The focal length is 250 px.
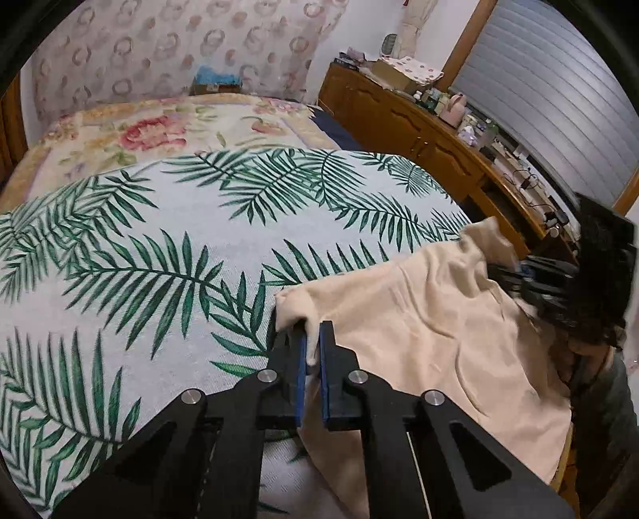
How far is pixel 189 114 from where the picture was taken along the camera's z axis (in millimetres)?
726

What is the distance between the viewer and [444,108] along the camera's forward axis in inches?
44.20

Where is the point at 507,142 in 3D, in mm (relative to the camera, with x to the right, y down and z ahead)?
(1188, -779, 1010)

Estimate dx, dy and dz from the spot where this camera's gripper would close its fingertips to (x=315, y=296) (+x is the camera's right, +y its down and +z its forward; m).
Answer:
(0.002, -0.019, 0.014)

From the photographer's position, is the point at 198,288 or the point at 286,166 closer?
the point at 198,288

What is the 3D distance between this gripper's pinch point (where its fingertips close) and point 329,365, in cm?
3.9

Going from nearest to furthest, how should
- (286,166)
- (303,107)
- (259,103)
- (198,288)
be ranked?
(198,288) → (286,166) → (259,103) → (303,107)

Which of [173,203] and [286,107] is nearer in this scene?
[173,203]

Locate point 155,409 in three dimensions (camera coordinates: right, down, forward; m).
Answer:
(-0.071, 0.063, 0.082)

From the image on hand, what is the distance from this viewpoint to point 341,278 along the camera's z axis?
156mm

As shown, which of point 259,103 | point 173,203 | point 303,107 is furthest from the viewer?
point 303,107

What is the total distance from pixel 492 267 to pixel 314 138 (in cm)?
85.6

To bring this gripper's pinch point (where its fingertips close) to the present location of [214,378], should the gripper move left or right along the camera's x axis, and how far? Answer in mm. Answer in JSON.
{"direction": "left", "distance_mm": 46}

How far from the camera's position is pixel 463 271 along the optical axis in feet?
0.634

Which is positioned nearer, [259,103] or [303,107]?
[259,103]

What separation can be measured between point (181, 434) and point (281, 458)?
6.2 cm

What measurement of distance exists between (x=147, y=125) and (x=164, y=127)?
75 mm

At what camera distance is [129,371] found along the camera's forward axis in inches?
3.40

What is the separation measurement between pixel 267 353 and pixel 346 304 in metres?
0.057

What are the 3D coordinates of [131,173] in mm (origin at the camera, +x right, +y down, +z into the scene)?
(-150, -79, 151)

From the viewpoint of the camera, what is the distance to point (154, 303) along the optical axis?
0.110 m

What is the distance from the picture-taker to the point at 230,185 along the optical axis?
0.582 ft

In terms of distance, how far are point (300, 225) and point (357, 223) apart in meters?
0.051

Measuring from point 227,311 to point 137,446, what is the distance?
85 millimetres

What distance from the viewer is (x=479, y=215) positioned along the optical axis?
1.019 meters

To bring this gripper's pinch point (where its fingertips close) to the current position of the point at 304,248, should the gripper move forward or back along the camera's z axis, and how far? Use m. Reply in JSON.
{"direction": "forward", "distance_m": 0.032}

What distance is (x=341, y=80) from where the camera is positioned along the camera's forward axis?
1.451m
